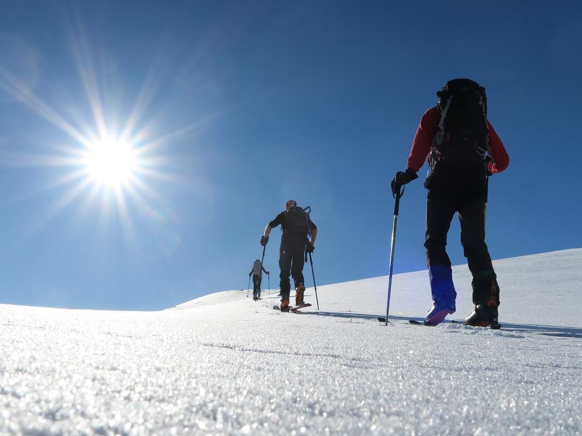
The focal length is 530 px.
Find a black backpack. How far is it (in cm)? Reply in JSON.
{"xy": [461, 125], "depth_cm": 356.1}
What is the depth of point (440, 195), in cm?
356.5
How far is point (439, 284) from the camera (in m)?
3.46
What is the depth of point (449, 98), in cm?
358.6
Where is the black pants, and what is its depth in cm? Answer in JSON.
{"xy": [472, 231], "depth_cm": 349.3}
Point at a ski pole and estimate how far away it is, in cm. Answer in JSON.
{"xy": [391, 255], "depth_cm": 400.5}
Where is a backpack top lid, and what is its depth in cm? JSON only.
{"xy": [459, 90], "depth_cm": 356.7}
